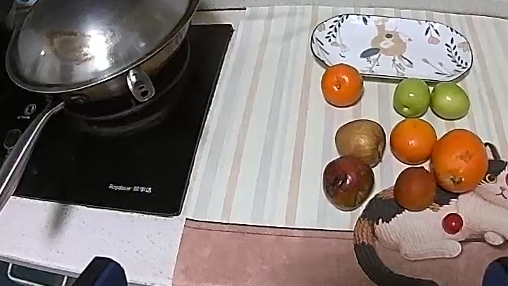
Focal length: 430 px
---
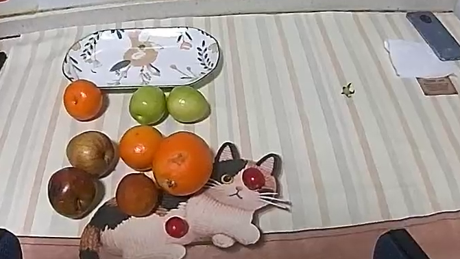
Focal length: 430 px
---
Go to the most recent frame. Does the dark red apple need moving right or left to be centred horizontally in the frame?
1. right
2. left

1

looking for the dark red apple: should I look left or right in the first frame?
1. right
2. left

1

